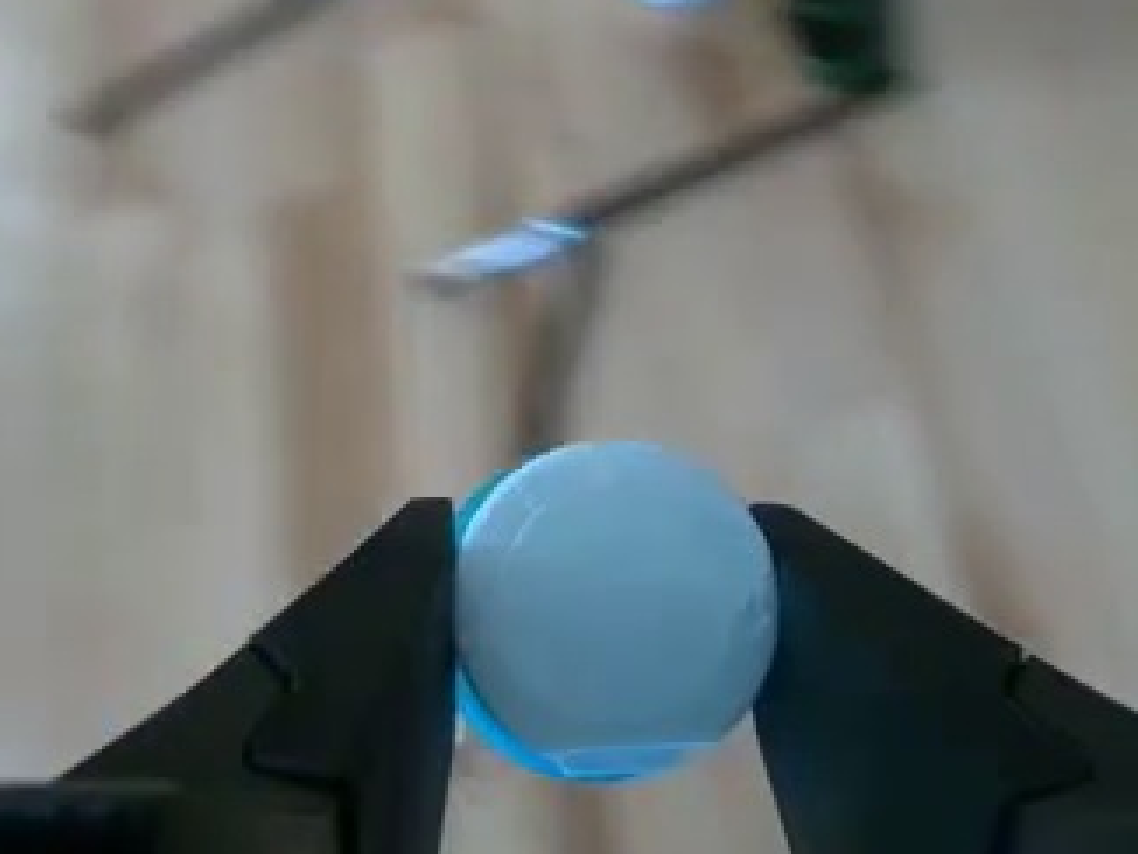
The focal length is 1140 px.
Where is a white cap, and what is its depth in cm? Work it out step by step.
Location: (614, 610)
Endpoints: (614, 442), (614, 782)
Size in the image = 782 − 442 = 340 px
Physical size ≈ 2.7 cm
Distance from the camera = focal length × physical size / size in the image = 1140 × 2.7 / 340 = 9.1 cm
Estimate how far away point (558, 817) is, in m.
0.272
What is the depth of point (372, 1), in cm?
39.4
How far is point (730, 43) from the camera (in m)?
0.339
